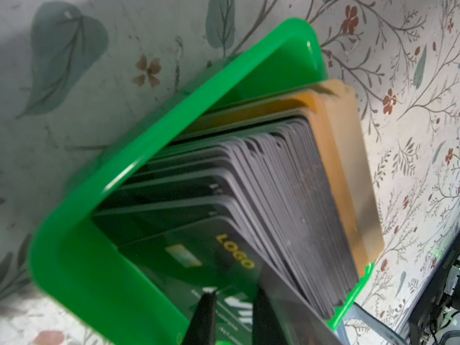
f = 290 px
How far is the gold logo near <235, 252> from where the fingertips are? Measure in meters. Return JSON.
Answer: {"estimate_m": 0.027}
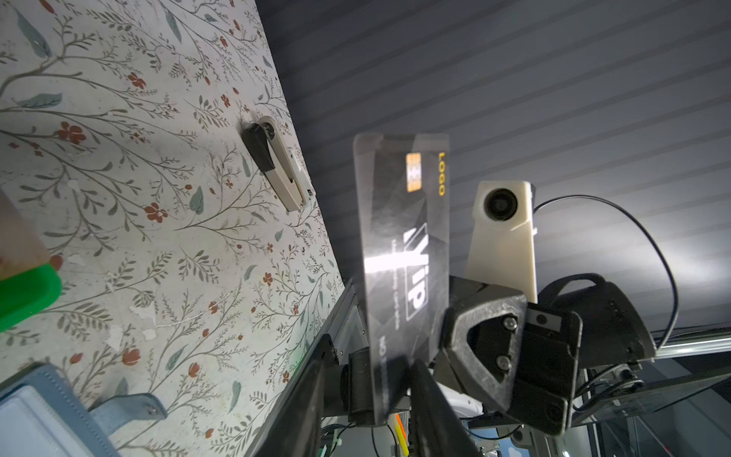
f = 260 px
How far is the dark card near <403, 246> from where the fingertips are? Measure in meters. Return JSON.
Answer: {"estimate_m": 0.050}
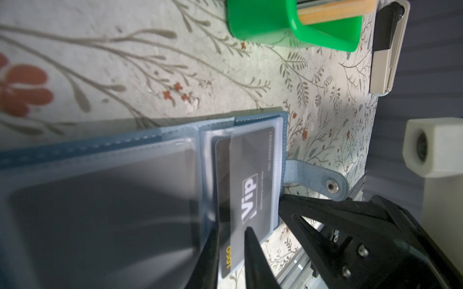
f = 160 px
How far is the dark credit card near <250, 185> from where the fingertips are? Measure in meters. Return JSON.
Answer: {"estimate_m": 0.032}
